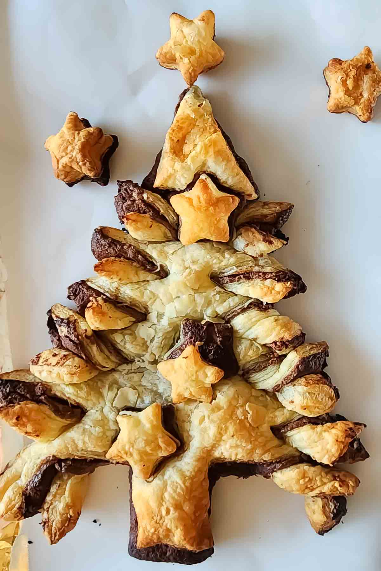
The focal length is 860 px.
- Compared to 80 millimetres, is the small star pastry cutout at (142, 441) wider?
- No.
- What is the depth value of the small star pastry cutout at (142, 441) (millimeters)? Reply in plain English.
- 577 millimetres.
